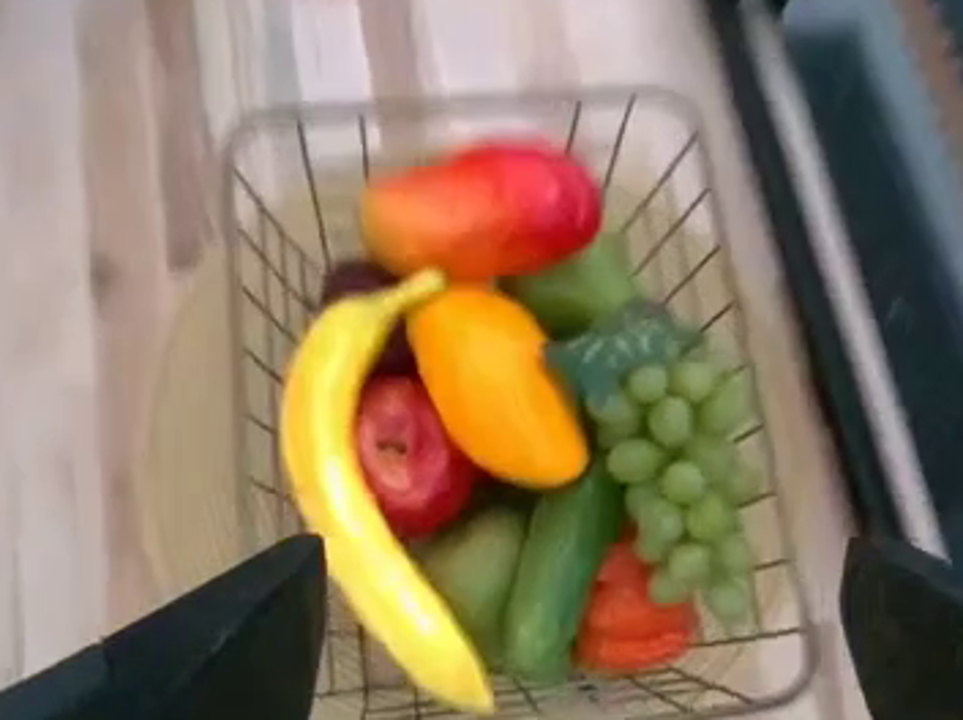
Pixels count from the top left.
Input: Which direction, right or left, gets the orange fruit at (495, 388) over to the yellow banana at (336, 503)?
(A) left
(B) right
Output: A
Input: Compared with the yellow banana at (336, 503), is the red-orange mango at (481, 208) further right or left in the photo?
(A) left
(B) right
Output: B
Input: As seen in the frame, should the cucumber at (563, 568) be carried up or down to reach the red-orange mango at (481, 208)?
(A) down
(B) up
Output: B
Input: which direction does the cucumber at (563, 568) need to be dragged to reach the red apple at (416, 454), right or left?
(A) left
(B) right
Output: A
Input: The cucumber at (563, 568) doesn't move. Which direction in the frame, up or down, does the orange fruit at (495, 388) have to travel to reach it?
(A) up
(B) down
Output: B
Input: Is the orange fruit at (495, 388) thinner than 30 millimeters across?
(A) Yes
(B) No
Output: B
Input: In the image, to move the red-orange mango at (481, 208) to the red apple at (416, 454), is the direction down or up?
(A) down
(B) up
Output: A
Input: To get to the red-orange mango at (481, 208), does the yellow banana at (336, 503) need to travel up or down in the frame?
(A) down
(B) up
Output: B
